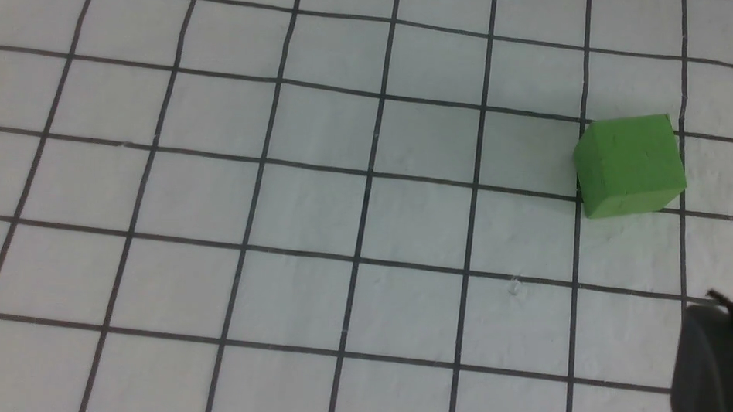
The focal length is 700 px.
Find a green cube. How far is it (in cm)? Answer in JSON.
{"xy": [628, 161], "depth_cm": 28.8}
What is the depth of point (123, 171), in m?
0.305
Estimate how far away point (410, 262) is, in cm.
30.2
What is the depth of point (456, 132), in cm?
32.5
